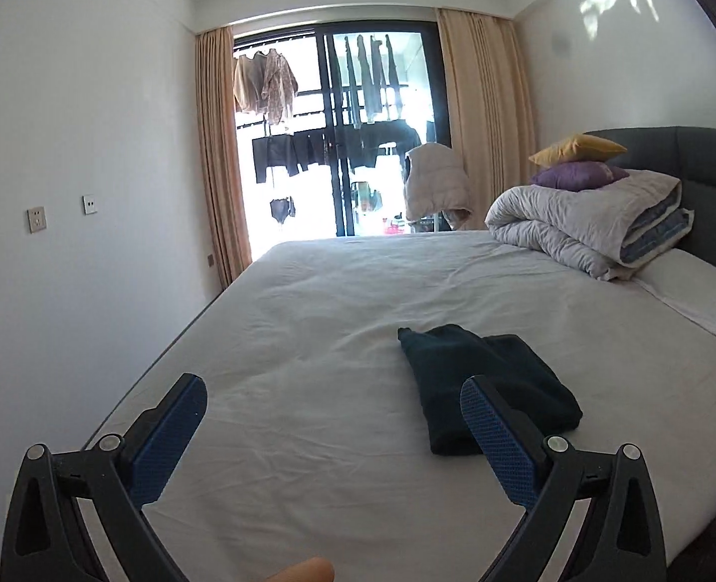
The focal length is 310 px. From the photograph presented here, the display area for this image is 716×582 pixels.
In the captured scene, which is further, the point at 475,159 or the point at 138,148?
the point at 475,159

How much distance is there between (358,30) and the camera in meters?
2.430

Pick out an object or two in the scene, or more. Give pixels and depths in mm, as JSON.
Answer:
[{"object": "bed", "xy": [343, 314], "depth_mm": 833}]

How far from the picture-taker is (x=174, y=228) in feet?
6.248

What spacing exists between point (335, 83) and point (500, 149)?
178.5 centimetres

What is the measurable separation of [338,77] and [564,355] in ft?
10.553

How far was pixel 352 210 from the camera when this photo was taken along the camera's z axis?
317.2 centimetres

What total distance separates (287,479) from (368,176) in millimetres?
3116

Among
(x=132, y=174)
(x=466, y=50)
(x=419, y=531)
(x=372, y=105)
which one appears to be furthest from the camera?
(x=372, y=105)

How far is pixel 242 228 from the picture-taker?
8.545 feet

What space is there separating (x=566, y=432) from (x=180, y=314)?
2.250 meters

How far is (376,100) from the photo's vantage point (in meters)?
2.799

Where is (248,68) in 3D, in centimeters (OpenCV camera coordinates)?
(-113.3, -241.3, 255.1)

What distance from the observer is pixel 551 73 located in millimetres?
1857

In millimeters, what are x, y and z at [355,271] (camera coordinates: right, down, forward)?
(-11, -78, 1209)

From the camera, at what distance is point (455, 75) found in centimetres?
225.8

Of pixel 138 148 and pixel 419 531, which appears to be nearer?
pixel 419 531

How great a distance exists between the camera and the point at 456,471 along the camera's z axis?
34.9 centimetres
